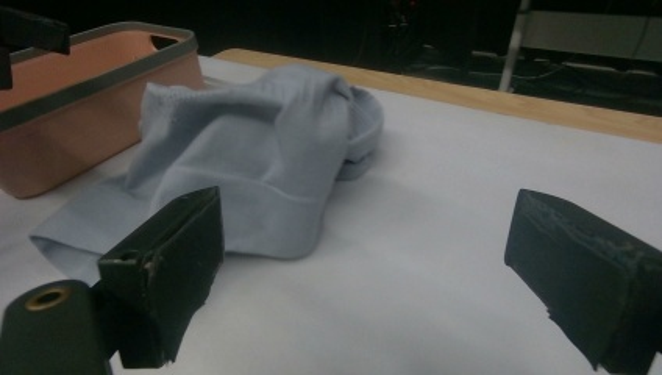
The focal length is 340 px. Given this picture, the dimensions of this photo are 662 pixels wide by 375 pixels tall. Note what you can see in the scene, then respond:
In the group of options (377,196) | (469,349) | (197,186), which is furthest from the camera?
(377,196)

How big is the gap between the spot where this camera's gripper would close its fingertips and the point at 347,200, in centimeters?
18.4

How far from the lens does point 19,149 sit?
0.309 meters

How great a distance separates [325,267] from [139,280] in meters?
0.193

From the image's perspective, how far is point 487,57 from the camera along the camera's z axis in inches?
71.80

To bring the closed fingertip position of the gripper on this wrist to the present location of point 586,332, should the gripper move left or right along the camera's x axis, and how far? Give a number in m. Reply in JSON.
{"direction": "right", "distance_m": 0.041}

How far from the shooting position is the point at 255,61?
62.3 centimetres

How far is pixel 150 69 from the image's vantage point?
14.87 inches

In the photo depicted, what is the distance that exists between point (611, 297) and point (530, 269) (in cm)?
2.2

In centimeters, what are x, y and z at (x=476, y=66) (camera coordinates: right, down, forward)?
(79.4, -65.4, 183.4)

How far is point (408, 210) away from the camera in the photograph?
0.281 metres

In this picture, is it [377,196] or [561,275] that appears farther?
[377,196]

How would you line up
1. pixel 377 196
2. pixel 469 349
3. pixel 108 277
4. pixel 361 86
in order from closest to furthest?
1. pixel 108 277
2. pixel 469 349
3. pixel 377 196
4. pixel 361 86

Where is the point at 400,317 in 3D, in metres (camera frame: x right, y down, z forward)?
(0.044, 0.082, 0.212)

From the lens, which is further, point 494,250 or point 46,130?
point 46,130

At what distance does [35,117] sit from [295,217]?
271mm

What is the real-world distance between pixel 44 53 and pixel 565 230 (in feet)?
1.964

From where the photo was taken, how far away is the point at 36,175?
0.329 meters

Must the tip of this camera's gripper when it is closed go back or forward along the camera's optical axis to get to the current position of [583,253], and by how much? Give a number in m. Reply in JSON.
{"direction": "back", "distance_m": 0.046}

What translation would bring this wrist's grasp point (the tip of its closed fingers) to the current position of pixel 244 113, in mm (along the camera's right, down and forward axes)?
(-64, -54, 105)

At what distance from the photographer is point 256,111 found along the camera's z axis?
21.2cm

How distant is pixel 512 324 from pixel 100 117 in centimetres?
41.3

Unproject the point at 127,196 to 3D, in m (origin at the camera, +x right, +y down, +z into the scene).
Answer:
(-0.186, 0.008, 0.308)

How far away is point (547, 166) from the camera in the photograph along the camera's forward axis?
30.7 centimetres

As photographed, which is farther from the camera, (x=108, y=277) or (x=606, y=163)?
(x=606, y=163)

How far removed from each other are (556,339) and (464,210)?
10.9 centimetres

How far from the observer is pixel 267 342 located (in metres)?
0.208
